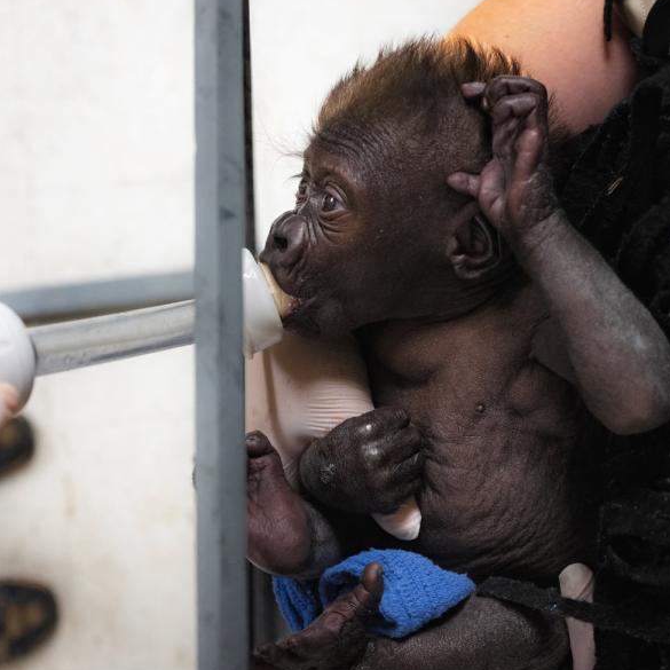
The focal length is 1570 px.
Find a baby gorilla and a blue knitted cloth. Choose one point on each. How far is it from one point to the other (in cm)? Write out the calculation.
Baby gorilla: at (444, 370), depth ≈ 78.0 cm
Blue knitted cloth: at (400, 591), depth ≈ 71.7 cm
Difference in the image plane ≈ 10.3 cm
Depth difference = 78.0 - 71.7 = 6.3 cm
Straight-line distance = √(difference in the image plane² + depth difference²) = √(10.3² + 6.3²) = 12.1 cm
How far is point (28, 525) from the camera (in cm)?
80.6
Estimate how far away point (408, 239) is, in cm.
75.5
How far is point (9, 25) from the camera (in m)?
1.002
